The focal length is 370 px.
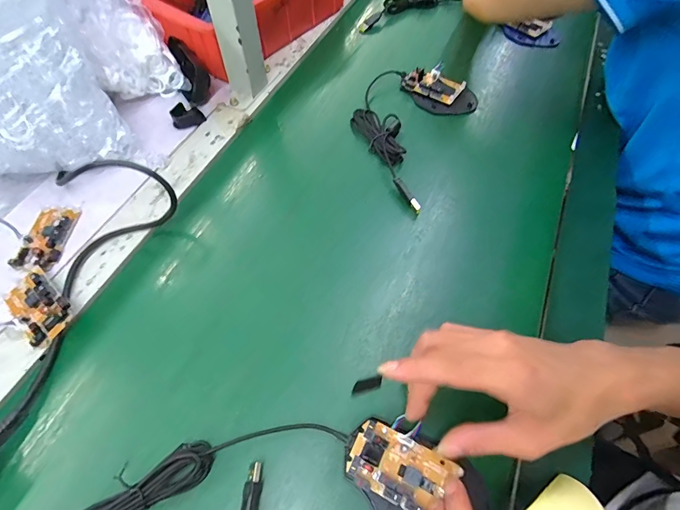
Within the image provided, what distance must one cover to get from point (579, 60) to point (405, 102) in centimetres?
27.9

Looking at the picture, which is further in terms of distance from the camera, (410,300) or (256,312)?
(256,312)

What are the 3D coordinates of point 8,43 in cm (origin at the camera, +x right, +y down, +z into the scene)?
(-29.8, -19.0, 33.3)

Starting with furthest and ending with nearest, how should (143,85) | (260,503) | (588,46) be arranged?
(588,46)
(143,85)
(260,503)

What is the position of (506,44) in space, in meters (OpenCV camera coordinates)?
(0.261, -0.330, 0.581)

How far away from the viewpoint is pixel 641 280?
497mm

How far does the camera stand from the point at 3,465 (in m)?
0.294

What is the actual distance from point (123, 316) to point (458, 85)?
0.505 meters

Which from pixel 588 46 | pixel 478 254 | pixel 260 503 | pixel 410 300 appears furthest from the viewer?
pixel 588 46

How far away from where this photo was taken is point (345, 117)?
0.490m

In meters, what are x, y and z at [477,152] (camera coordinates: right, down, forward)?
(0.175, -0.130, 0.470)

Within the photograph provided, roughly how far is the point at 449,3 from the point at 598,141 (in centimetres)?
35.9

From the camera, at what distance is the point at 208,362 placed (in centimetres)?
41.9

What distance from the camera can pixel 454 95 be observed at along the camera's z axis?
1.625ft

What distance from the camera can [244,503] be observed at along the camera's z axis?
0.268 m

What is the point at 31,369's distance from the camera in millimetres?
331

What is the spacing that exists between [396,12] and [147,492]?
734 mm

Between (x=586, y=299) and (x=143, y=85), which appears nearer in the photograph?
(x=586, y=299)

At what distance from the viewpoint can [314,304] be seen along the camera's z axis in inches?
18.14

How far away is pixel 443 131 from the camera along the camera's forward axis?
0.480 m

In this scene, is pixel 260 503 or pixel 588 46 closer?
pixel 260 503

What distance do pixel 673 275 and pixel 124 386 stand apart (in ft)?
2.174

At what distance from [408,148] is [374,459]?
34.1cm
